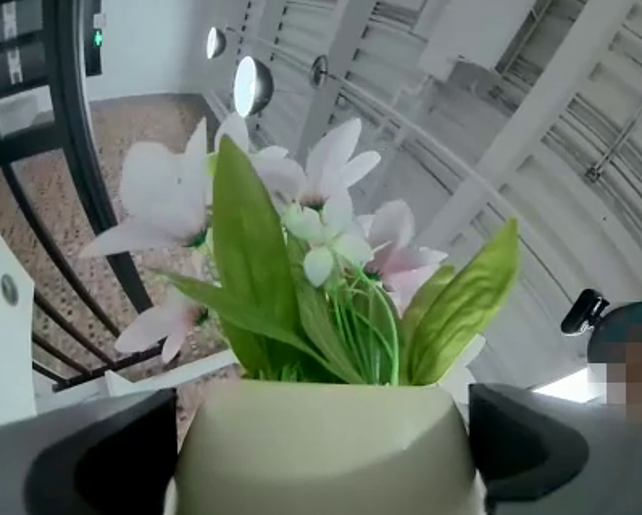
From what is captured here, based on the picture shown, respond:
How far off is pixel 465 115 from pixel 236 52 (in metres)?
5.177

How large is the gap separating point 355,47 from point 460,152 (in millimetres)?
1546

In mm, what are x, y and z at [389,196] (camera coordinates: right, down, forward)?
(644, -585, 2222)

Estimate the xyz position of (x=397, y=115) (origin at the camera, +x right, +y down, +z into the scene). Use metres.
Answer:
(0.515, -0.976, 1.499)

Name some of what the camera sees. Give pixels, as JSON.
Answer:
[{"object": "pale cream flower pot", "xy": [326, 498]}]

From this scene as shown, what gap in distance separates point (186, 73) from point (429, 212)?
5595 millimetres

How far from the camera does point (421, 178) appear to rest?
1.914m

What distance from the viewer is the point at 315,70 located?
1.772 m

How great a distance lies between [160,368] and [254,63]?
2360mm

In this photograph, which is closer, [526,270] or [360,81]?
[526,270]

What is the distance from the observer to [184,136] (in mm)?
3376

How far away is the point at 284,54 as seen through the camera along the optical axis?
297.9 centimetres

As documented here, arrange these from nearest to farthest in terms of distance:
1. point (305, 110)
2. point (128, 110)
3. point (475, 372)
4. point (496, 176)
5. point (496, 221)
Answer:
1. point (496, 176)
2. point (496, 221)
3. point (475, 372)
4. point (305, 110)
5. point (128, 110)

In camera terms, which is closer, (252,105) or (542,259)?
(542,259)

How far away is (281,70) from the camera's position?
313.8cm

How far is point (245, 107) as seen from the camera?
1.843 meters

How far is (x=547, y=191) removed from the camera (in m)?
1.168

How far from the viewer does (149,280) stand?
180.4cm
